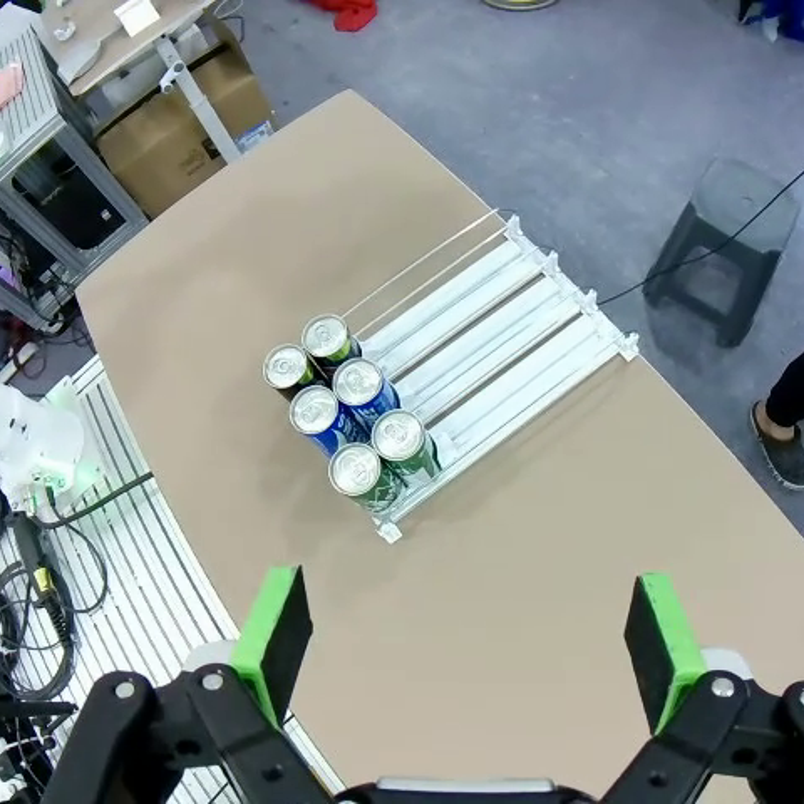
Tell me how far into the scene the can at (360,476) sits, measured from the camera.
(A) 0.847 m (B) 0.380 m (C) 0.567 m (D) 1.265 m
C

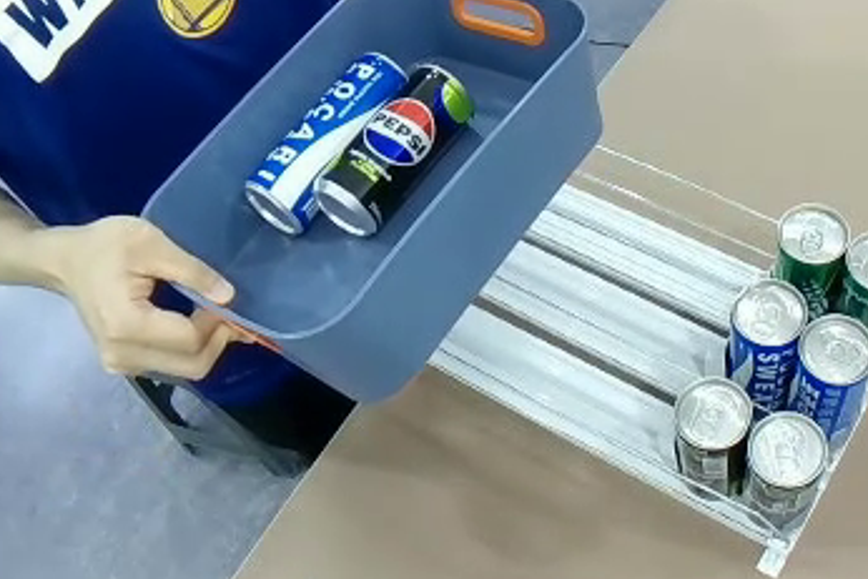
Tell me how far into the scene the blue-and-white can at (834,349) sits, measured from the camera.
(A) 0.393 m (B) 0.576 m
B

